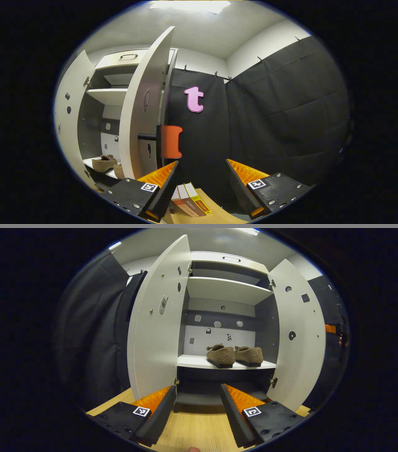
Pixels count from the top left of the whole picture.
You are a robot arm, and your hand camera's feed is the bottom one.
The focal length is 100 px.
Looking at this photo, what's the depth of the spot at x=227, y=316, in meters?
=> 0.685 meters, roughly.
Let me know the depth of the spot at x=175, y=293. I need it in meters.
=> The camera is 0.298 meters from the spot at x=175, y=293.
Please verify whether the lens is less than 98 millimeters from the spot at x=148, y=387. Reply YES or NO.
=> NO
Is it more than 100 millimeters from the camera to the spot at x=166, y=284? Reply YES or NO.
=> YES
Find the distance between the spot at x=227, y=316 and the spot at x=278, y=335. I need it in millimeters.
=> About 393 millimeters apart.
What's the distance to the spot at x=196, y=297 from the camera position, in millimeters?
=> The camera is 690 millimeters from the spot at x=196, y=297.
